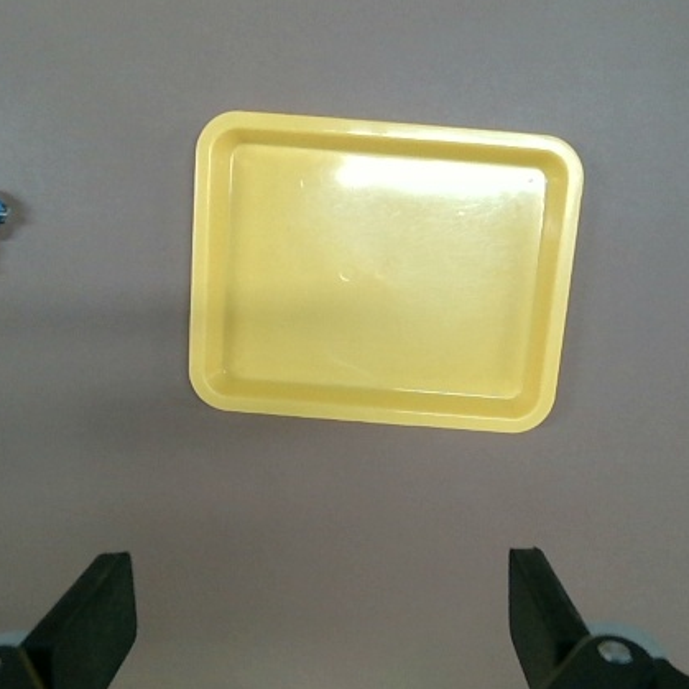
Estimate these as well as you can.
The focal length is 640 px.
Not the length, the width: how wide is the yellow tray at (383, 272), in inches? Roughly 13.2 in.
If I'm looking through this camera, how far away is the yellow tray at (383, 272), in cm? Its depth is about 58.8 cm.
